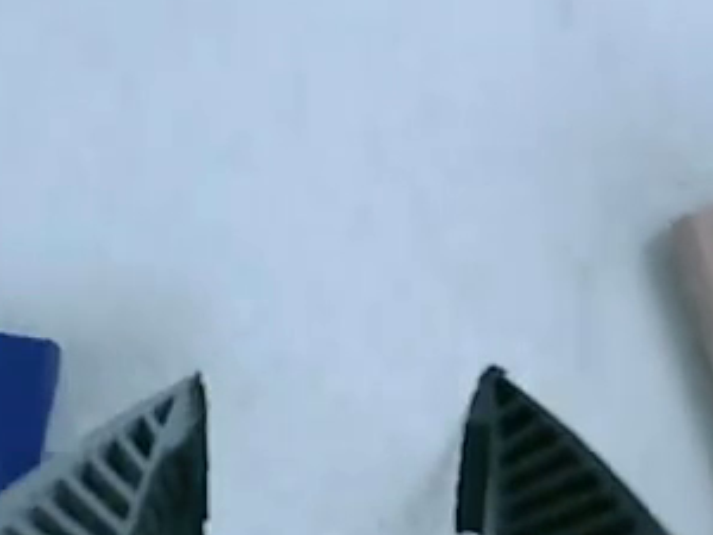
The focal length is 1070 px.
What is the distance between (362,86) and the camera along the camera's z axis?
18.8 cm

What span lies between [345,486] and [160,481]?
0.06 metres

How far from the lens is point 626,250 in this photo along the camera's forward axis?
187mm

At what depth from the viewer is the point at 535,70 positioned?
0.19 metres

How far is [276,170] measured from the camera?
0.18 m

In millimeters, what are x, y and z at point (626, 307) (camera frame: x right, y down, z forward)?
(45, 7, 184)

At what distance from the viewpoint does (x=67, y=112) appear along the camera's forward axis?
0.18 metres

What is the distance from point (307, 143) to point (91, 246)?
41mm

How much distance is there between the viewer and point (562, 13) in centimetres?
19.6

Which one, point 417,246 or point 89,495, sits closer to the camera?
point 89,495

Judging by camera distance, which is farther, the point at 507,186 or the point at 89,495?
the point at 507,186

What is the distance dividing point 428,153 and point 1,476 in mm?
88

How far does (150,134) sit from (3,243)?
0.03 m

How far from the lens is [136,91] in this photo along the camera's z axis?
18.2 centimetres

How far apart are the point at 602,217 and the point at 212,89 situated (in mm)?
71

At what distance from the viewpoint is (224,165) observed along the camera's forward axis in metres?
0.18

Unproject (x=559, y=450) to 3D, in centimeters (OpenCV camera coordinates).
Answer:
(2.1, 1.9, 11.3)

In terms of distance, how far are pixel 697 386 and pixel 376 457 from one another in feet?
0.18

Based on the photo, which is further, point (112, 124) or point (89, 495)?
point (112, 124)

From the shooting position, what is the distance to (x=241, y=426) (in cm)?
17.1

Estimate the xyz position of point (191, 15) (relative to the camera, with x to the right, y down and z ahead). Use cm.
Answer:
(-2.9, -4.5, 18.7)
